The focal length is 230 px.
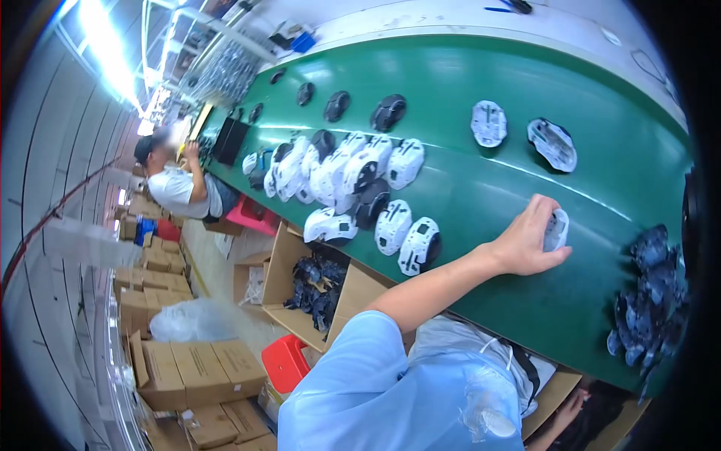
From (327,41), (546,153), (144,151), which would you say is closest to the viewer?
(546,153)

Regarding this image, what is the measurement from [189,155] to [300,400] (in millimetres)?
1470

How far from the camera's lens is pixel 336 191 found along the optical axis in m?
0.544

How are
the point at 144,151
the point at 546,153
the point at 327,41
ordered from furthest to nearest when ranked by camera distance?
the point at 144,151
the point at 327,41
the point at 546,153

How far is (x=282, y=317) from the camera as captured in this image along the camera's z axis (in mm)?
829

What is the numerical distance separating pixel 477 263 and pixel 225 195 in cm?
144.3

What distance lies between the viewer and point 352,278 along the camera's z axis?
2.093 feet

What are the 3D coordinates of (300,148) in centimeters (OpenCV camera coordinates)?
(-14.1, -22.7, 65.2)

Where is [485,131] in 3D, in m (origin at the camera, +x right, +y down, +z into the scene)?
(0.281, -0.191, 0.383)

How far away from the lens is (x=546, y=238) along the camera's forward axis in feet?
0.898

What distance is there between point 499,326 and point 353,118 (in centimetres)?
142.6

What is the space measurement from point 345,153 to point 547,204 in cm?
44.3

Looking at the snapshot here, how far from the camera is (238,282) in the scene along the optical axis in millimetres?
1763

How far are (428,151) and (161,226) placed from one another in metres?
4.486

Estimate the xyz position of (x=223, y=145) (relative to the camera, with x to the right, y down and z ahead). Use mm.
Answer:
(-603, -383, 956)

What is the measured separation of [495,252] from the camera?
0.927ft

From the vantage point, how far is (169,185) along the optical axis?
1002 millimetres

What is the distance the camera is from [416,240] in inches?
16.87

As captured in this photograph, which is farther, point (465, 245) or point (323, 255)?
point (323, 255)

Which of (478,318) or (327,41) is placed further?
(327,41)

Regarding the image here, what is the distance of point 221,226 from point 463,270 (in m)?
2.153

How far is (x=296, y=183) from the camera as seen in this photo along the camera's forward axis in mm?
625
